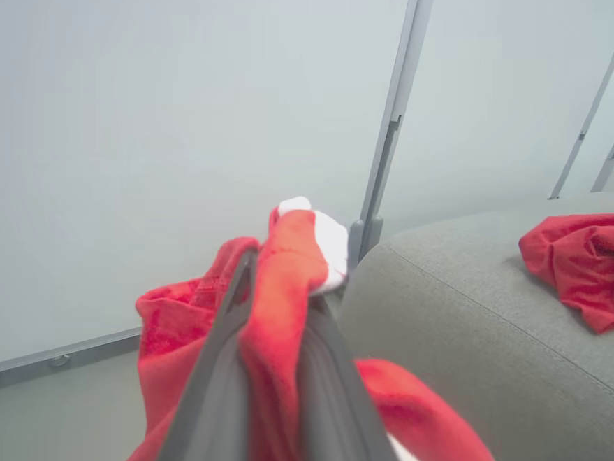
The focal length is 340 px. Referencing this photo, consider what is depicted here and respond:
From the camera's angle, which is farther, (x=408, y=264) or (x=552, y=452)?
(x=408, y=264)

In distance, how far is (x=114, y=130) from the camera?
498 mm

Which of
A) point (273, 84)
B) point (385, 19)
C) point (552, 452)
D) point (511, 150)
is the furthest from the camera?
point (511, 150)

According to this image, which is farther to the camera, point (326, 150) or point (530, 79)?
point (530, 79)

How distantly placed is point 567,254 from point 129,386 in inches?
29.14

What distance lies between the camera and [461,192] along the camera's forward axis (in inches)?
44.76

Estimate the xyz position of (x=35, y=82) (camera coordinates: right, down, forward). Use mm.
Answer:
(-358, -198, 418)

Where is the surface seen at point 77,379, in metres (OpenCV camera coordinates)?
(-0.451, 0.295, 0.623)

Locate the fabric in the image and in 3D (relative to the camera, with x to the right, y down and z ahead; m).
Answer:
(292, 250), at (-0.003, 0.004, 0.073)

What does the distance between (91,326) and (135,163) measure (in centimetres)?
32.6

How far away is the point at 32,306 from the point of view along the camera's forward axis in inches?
20.80

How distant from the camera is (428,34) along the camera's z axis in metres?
0.786

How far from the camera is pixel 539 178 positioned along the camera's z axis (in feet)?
4.557

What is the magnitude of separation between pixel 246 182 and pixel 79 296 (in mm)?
370

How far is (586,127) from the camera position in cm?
140.8

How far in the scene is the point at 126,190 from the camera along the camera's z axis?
21.39 inches

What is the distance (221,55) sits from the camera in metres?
0.547

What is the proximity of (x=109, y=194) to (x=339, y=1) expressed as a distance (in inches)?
21.03
